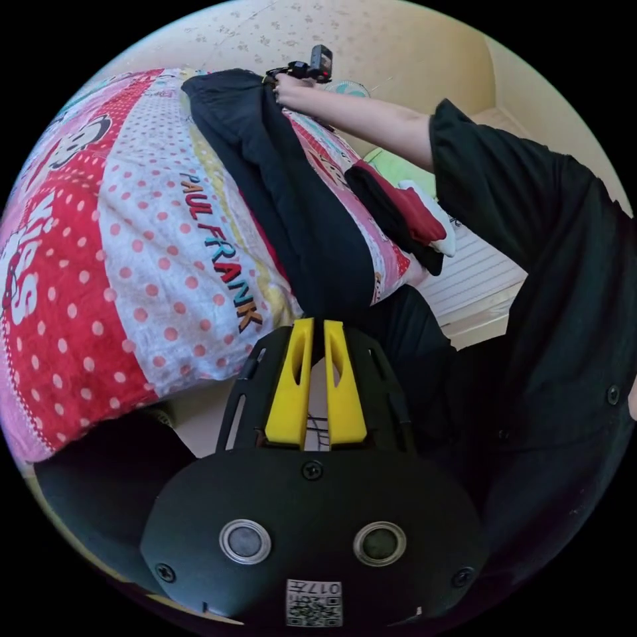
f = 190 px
Relative to the camera, is pixel (425,312) farther off than pixel (282,264)?
Yes.

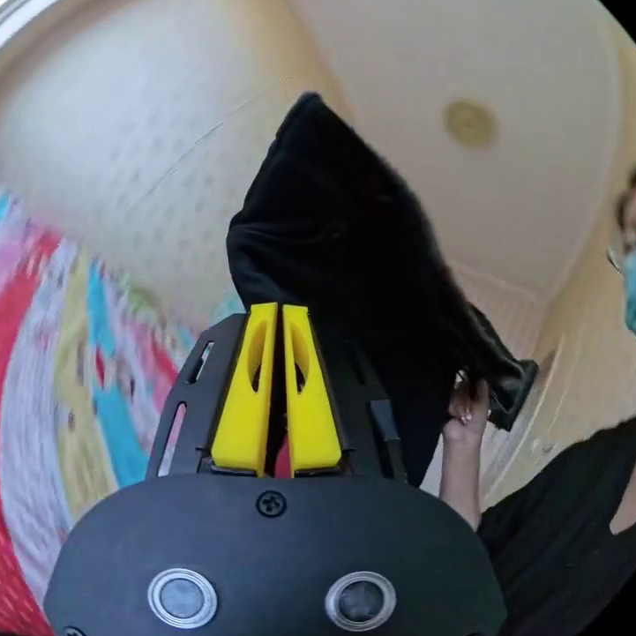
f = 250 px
Relative to the camera, is pixel (69,395) farther off than pixel (429,123)?
No.

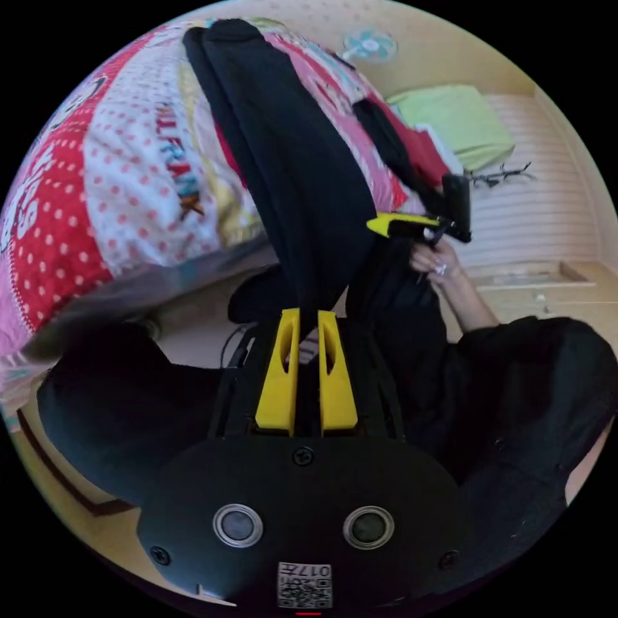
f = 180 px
Relative to the camera, is pixel (279,442) farther off than pixel (420,208)?
No.

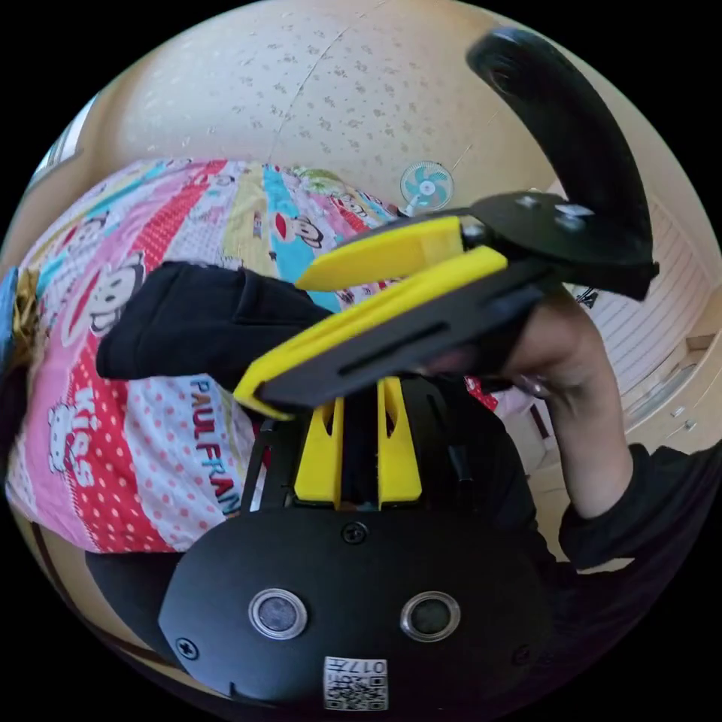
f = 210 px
Relative to the camera, is pixel (387,197) farther off than pixel (291,200)?
Yes.

